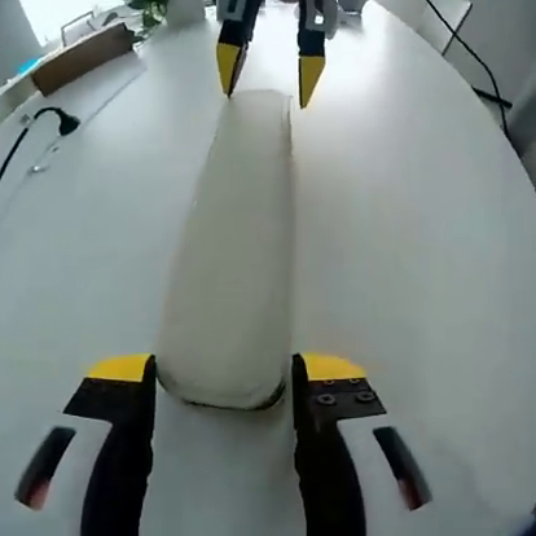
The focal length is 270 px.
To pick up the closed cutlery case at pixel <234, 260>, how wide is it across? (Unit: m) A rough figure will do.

0.06 metres

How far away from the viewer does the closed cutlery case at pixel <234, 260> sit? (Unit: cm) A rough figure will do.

13 centimetres

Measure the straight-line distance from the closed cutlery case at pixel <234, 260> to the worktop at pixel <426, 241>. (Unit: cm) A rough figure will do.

13 centimetres

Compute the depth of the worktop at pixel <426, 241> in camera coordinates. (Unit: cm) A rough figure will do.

15 centimetres

